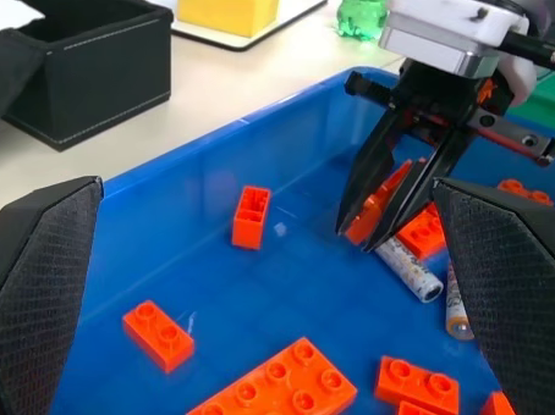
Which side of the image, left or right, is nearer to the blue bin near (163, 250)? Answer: left
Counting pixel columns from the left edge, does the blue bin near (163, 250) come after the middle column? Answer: no
